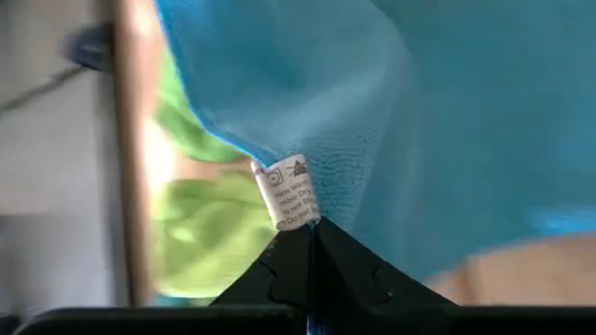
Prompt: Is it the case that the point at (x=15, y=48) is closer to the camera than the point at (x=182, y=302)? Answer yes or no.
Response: no

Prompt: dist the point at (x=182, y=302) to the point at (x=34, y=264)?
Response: I'd say 249 cm.

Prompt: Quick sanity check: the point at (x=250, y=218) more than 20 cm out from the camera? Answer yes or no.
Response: yes

